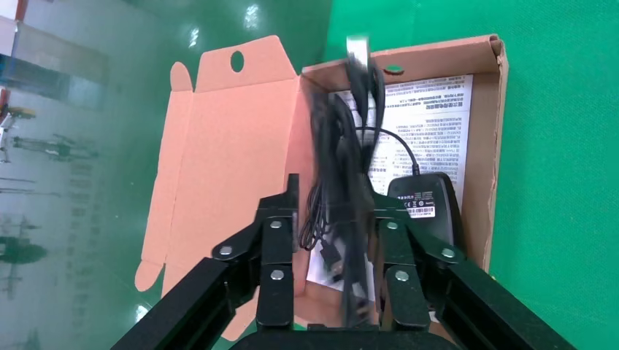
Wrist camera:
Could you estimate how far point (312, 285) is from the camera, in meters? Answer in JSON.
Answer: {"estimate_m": 0.316}
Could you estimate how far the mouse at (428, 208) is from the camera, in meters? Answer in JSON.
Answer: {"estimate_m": 0.235}
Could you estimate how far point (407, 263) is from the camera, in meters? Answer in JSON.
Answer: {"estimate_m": 0.100}
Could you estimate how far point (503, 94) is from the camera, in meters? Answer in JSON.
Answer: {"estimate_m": 0.218}
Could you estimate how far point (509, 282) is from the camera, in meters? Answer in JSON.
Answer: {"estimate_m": 0.219}
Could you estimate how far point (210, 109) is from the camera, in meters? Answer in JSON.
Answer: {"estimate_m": 0.400}
